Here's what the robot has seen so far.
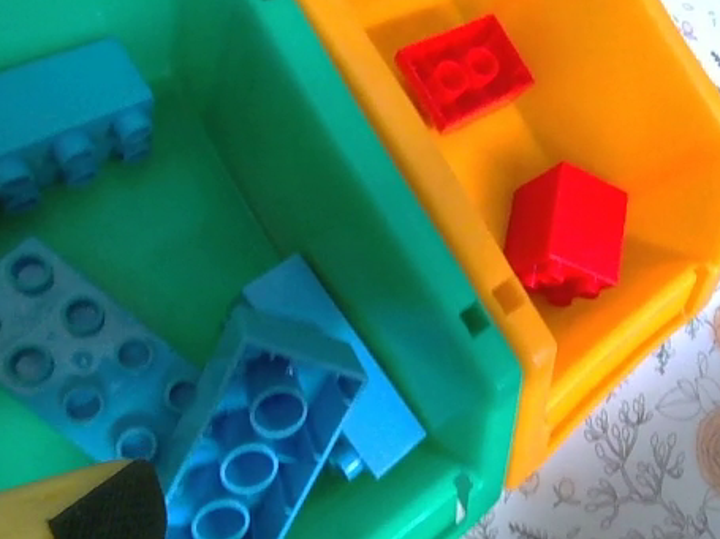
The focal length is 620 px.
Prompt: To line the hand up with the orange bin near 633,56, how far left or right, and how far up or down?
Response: right 6.1 cm, up 4.4 cm

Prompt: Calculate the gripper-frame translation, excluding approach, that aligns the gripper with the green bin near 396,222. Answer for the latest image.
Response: left 1.4 cm, up 1.9 cm

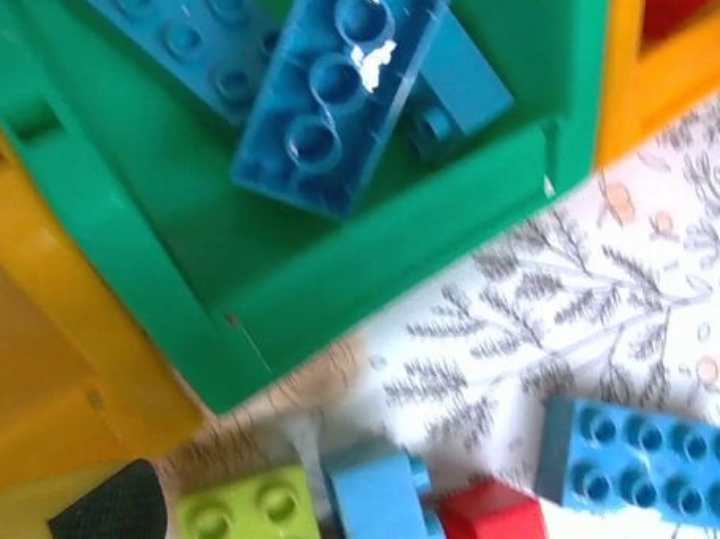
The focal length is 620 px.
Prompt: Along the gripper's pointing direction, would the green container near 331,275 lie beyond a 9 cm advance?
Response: nope

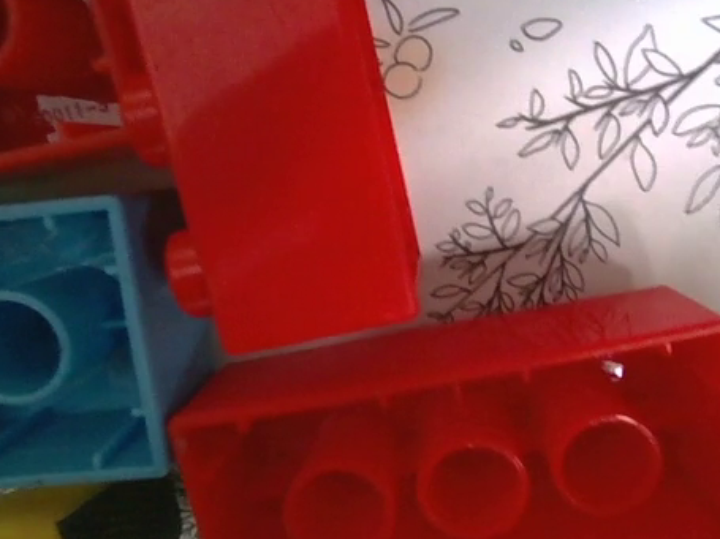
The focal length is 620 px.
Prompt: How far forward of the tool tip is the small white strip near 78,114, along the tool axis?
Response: approximately 1.5 cm

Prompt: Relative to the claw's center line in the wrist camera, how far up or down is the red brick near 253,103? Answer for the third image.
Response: up 5.9 cm

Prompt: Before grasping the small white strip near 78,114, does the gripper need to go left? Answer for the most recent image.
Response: yep

